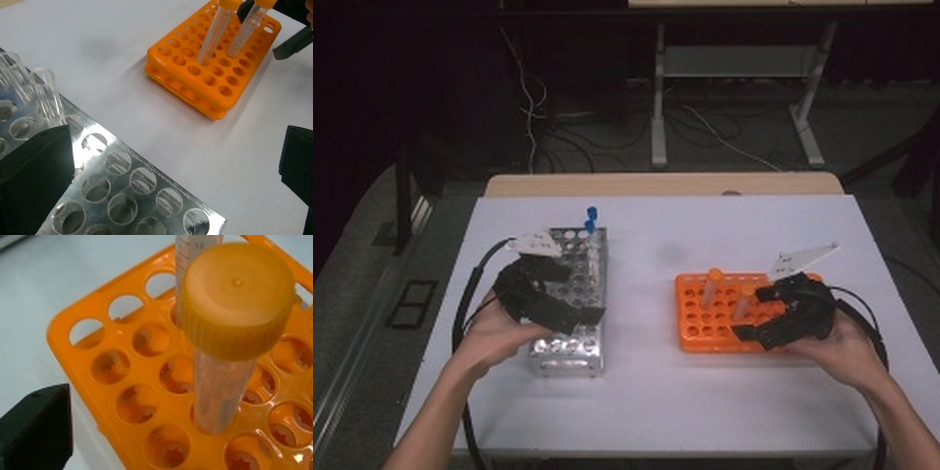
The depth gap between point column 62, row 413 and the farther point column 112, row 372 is 63 mm.
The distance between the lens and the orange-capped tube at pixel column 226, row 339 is 58 mm.
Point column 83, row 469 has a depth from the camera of 175 mm.
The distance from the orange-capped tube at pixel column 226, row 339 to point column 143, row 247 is 208 mm.
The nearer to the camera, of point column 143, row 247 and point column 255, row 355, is point column 255, row 355.
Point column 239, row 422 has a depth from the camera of 129 mm.
